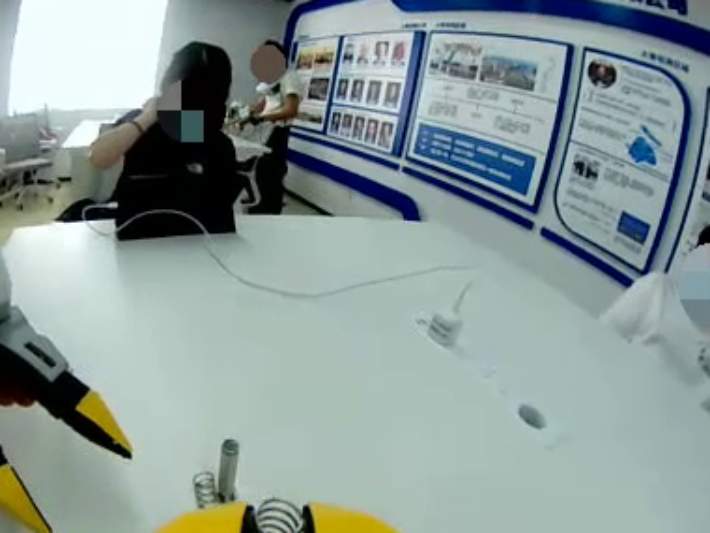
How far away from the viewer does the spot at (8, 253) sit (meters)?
0.465 m

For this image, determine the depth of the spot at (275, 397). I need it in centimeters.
34.9 cm

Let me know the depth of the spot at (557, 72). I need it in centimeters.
188.1 cm

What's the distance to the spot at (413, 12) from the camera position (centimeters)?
270.6 cm

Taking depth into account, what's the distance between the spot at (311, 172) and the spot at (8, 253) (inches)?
148.5 in

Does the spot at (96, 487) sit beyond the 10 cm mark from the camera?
Yes

